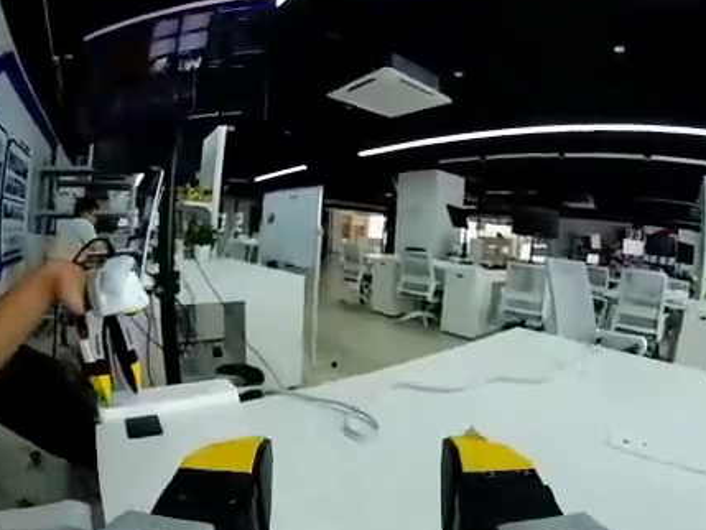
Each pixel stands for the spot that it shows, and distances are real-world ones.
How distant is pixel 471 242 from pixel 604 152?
8.107 feet

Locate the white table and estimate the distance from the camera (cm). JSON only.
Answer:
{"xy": [571, 427], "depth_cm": 42.7}

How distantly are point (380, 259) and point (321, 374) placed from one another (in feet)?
7.417

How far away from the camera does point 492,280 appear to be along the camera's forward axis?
3726mm

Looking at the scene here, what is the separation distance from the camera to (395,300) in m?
4.344

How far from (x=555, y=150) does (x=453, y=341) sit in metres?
3.192

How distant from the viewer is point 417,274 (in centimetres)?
405.1

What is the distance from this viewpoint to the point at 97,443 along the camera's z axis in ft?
0.999

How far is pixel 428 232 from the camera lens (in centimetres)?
494.6

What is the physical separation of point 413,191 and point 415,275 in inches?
60.57

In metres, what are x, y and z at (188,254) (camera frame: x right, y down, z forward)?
(-1.560, -0.116, 3.032)

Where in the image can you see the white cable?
(357, 410)

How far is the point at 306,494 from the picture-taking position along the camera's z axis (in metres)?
0.299

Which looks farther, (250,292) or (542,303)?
(542,303)

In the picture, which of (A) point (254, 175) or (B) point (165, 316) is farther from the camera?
(A) point (254, 175)

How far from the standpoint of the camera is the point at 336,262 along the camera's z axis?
5.309 metres

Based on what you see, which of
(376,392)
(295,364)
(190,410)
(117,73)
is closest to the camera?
(190,410)

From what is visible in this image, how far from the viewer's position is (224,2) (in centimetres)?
63.5

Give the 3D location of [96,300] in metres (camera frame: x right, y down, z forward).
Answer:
(-0.346, 0.043, 0.372)
